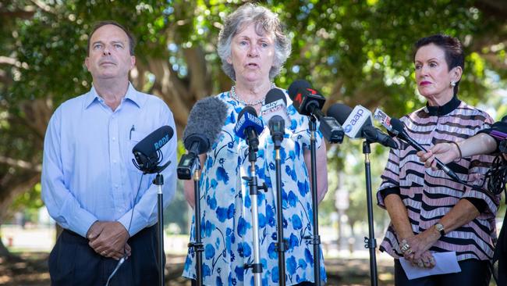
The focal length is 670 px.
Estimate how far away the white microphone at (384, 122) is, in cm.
342.4
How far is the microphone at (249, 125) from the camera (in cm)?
334.0
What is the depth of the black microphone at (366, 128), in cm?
330.1
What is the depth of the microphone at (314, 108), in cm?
342.6
